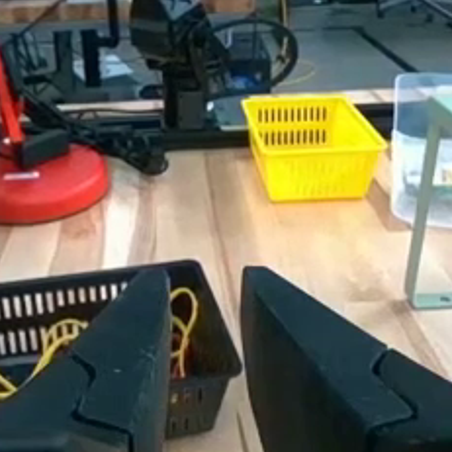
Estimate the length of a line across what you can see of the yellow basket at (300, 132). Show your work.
Real size ≈ 11.8 cm
Opposite edges: (252, 149), (385, 145)
Size in pixels = √((385 - 252)² + (149 - 145)²) = 133 px
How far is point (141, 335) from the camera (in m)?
0.08
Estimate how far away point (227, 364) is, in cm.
33.8
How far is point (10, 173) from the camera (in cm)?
61.8
